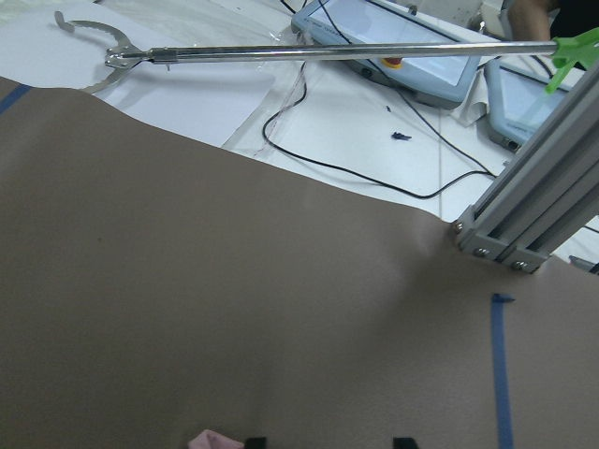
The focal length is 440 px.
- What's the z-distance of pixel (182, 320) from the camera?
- 26.2 centimetres
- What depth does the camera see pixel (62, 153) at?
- 31.8 centimetres
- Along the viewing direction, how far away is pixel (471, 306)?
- 32.6 centimetres
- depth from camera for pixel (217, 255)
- 29.8 centimetres
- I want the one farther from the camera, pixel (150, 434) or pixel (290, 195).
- Pixel (290, 195)
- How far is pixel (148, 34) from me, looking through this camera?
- 60.3 centimetres
